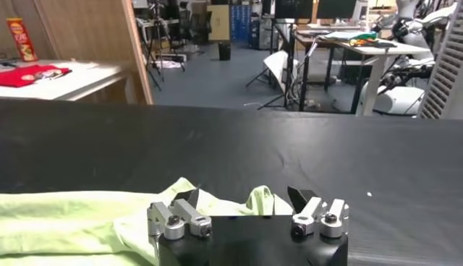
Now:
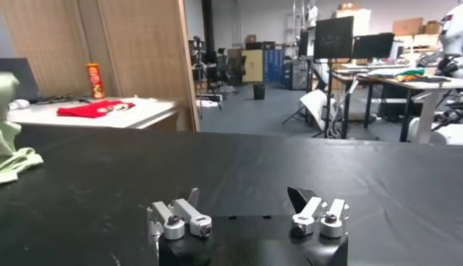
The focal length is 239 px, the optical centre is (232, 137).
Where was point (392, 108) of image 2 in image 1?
[351, 70]
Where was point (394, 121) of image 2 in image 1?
[352, 83]
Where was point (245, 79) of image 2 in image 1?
[211, 38]
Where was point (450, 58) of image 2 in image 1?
[402, 22]
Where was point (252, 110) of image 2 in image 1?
[216, 72]
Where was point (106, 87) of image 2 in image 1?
[39, 47]
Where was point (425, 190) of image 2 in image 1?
[333, 164]
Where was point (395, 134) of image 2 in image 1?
[350, 96]
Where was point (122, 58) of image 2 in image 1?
[54, 12]
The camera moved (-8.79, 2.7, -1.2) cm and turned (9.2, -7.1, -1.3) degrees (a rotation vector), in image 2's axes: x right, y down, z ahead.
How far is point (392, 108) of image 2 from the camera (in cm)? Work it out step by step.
Same point in image 1: (351, 70)
Lens distortion: small
Corrected for the turn = (351, 70) rotated by (-9.2, 7.1, 1.3) degrees = (387, 110)
Shift in x = 387 − 392 = -5 px, too small to triangulate
Estimated depth ≈ 341.0 cm
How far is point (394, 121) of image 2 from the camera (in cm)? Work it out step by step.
Same point in image 1: (352, 83)
Lens distortion: small
Corrected for the turn = (352, 83) rotated by (-9.2, 7.1, 1.3) degrees = (389, 123)
Shift in x = 389 − 394 = -5 px, too small to triangulate
Estimated depth ≈ 327.9 cm
